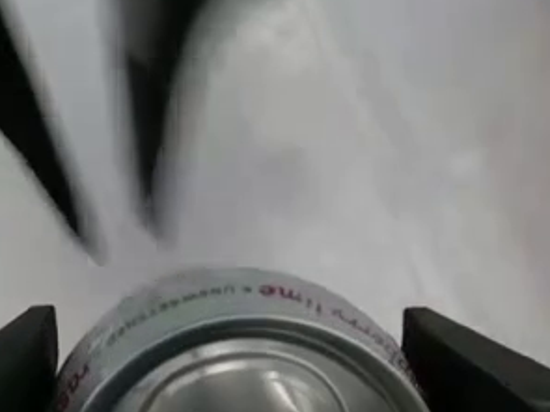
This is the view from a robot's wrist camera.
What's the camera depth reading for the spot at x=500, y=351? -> 9.5 centimetres
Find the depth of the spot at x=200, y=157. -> 29.2 centimetres
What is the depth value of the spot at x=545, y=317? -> 27.4 centimetres
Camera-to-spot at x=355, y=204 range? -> 28.6 centimetres
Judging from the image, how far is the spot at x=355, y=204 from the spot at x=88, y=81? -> 14.5 centimetres
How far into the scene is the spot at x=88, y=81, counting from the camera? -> 30.2 centimetres
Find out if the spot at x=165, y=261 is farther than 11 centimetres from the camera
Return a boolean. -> true
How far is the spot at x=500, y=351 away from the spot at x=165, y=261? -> 20.2 centimetres
